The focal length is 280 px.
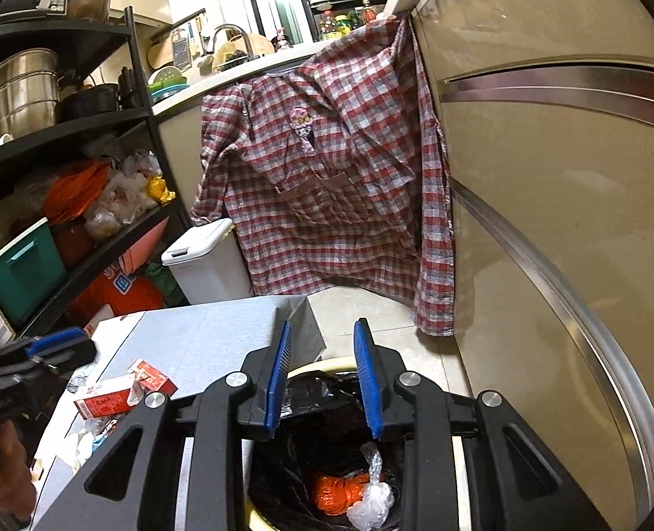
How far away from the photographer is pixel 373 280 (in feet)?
2.986

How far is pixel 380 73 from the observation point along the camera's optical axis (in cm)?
42.8

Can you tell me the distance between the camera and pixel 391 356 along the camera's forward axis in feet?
0.308

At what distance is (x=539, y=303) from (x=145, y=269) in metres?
1.023

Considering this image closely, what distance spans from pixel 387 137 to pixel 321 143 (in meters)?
0.234

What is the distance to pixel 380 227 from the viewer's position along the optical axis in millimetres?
766

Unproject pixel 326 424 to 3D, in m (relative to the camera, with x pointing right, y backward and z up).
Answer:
(0.001, -0.325, -0.214)

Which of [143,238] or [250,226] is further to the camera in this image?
[250,226]

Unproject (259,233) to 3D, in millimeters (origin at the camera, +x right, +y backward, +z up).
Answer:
(-235, -931, 112)

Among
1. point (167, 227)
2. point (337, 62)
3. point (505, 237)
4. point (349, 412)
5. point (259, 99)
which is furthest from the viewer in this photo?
point (167, 227)

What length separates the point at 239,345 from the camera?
400mm

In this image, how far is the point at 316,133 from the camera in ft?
2.209

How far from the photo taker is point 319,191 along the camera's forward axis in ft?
2.622

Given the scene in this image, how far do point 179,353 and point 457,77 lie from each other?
0.611 m

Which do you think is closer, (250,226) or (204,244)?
(204,244)

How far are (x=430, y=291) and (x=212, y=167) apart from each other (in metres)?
0.727

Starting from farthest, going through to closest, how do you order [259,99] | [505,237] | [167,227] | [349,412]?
1. [167,227]
2. [259,99]
3. [349,412]
4. [505,237]

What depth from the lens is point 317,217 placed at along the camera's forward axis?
86.8 cm

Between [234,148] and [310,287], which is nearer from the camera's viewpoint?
[234,148]

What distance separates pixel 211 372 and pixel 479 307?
43.0cm

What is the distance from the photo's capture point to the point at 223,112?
71.5 centimetres

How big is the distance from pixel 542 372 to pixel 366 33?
2.163 feet

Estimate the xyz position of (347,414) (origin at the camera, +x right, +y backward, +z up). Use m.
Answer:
(0.028, -0.325, -0.197)
